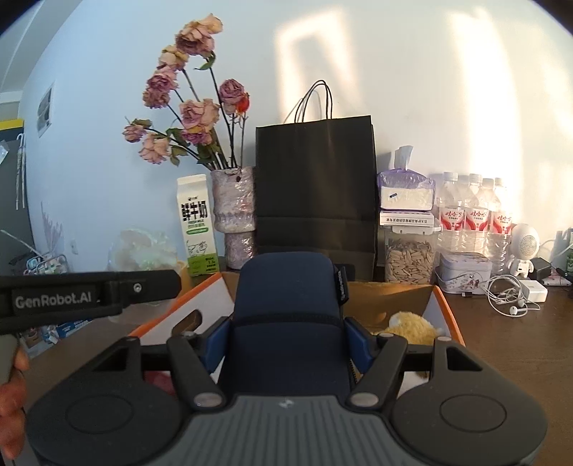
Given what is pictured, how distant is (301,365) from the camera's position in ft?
0.352

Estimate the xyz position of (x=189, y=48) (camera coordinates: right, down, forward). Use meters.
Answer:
(-0.165, -0.355, 0.323)

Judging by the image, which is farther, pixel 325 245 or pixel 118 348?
pixel 325 245

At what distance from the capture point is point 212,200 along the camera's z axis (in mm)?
609

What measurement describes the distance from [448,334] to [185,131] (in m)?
0.554

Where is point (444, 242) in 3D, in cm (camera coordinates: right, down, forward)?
(33.2, -3.5, 49.6)

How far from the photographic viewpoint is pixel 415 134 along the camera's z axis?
493mm

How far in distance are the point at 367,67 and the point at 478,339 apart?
1.934ft

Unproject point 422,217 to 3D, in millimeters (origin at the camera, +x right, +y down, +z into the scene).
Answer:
(228, -71, 409)

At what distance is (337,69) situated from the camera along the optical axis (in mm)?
504

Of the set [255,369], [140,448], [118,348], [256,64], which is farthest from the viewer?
[256,64]

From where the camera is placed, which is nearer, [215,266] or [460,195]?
[460,195]

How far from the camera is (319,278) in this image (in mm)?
144

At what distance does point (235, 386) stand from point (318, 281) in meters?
0.069

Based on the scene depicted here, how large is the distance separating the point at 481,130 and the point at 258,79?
0.561 metres

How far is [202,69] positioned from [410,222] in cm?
44.9

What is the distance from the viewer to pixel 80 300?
78mm

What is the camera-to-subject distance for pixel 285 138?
512 mm

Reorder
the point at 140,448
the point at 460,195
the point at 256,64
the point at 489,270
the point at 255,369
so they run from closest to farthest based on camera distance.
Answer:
the point at 140,448 → the point at 255,369 → the point at 489,270 → the point at 460,195 → the point at 256,64

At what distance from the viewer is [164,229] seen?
33.63 inches

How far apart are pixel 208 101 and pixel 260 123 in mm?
194

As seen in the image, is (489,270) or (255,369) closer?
(255,369)

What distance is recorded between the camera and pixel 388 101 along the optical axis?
1.607ft
